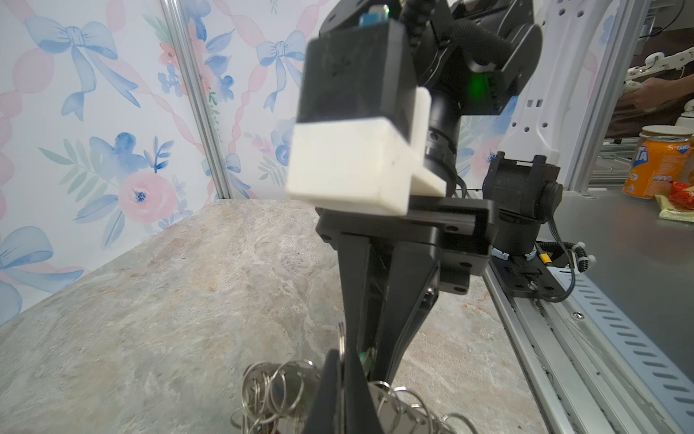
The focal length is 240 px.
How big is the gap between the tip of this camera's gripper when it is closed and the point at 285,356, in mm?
217

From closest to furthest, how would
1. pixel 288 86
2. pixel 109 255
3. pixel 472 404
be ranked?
1. pixel 472 404
2. pixel 109 255
3. pixel 288 86

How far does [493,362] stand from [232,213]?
2.097 feet

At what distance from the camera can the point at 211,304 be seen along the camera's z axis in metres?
0.365

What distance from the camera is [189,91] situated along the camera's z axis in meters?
0.708

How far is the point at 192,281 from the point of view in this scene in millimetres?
419

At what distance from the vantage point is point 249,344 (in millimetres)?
299

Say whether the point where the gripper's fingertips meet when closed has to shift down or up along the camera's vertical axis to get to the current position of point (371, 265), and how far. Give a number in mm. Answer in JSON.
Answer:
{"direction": "up", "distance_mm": 28}

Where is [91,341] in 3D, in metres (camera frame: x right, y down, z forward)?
(-0.333, 0.149, 0.324)

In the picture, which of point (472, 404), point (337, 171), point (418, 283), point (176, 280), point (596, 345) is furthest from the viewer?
point (176, 280)

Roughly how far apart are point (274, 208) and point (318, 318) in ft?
1.362

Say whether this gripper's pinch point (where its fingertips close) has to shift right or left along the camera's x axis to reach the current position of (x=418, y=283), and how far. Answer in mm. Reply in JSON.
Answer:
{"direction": "right", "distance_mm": 38}

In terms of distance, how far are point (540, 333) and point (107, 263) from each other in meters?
0.741

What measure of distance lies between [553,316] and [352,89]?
37.8 centimetres

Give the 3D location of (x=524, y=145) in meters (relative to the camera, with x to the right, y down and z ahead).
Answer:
(0.251, -0.098, 0.332)

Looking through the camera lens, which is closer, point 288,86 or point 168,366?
point 168,366

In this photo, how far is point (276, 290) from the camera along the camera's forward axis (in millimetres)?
381

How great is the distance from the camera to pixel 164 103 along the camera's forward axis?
0.645m

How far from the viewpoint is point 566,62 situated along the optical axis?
30.3 cm

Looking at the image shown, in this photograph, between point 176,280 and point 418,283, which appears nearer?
point 418,283

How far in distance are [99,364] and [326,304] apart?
0.924ft

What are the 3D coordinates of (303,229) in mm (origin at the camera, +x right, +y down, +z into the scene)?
(-87, 15, 554)

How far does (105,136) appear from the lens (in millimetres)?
521

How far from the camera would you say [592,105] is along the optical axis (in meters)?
0.531

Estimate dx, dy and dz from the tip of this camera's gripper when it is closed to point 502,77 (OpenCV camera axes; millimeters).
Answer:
(111, -144, 71)

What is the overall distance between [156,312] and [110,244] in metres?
0.297

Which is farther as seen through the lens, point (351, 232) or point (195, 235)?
point (195, 235)
